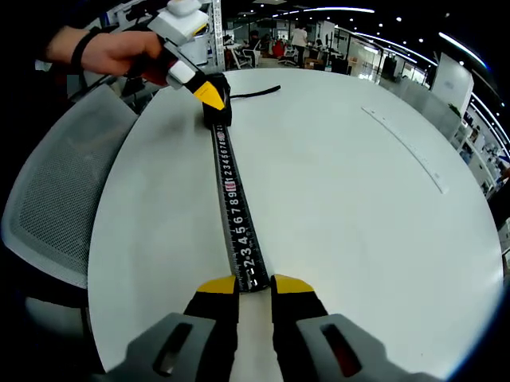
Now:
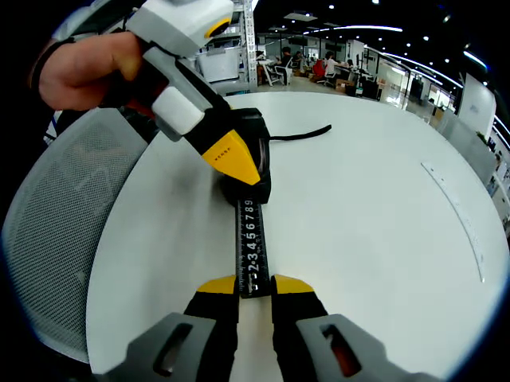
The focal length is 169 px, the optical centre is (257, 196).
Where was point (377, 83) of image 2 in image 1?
[347, 61]
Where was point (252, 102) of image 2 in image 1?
hidden
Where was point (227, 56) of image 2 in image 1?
[197, 43]
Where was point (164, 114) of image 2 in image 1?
[174, 73]
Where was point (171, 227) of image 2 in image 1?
[168, 149]
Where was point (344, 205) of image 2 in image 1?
[284, 125]
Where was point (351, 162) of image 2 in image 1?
[292, 106]
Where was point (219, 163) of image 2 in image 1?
[202, 97]
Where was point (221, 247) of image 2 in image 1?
[202, 149]
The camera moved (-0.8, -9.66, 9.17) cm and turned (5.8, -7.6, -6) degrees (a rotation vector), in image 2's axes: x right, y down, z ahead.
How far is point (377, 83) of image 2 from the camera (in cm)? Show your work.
Same point in image 1: (347, 61)
Lens distortion: too large to triangulate
Depth ≈ 286.6 cm
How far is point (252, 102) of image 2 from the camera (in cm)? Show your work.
Same point in image 1: hidden, so can't triangulate
Depth ≈ 42.9 cm
